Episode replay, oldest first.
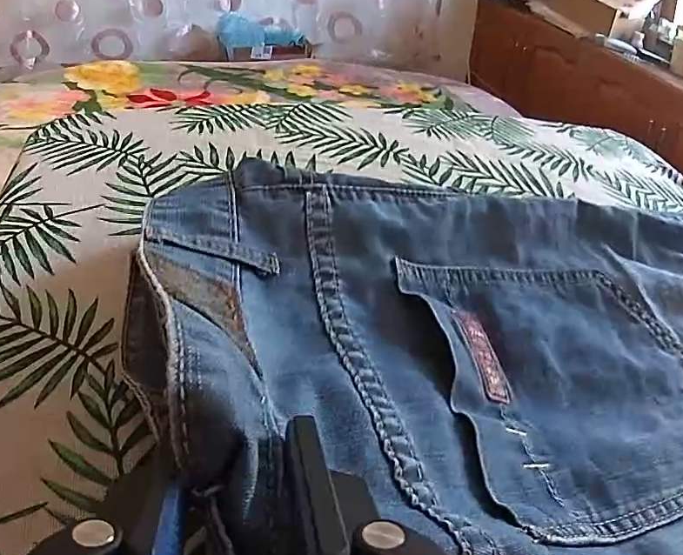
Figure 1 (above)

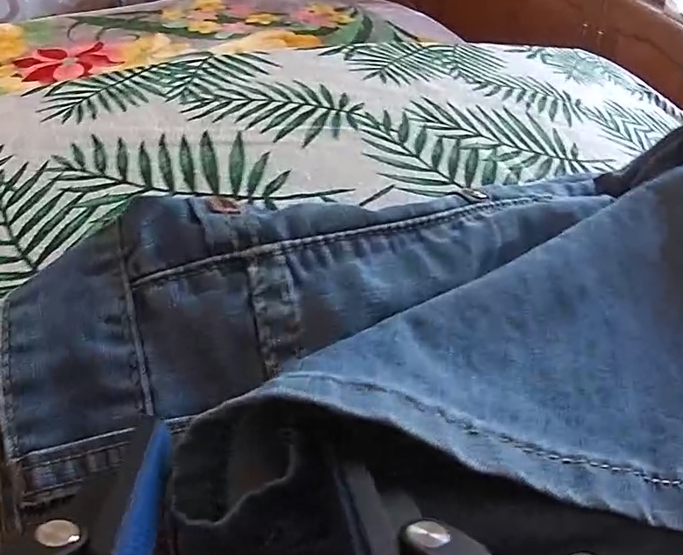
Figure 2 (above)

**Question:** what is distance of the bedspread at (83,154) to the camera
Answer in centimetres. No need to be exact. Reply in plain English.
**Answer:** Close to 23 cm.

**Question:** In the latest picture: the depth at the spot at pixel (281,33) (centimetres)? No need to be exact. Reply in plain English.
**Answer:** 104 cm from the camera.

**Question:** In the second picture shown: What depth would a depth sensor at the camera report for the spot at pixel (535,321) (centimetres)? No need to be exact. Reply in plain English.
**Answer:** Approximately 13 cm.

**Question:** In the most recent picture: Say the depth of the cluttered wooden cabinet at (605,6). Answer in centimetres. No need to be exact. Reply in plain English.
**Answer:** About 123 cm from the camera.

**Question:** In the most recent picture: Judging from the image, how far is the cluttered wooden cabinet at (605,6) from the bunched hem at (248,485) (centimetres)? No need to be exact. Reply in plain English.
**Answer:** Around 158 cm, point to point.

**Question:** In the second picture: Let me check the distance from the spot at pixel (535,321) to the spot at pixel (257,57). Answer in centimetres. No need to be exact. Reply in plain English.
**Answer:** roughly 27 cm

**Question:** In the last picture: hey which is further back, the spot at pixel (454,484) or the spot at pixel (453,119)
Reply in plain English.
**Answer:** The spot at pixel (453,119) is deeper.

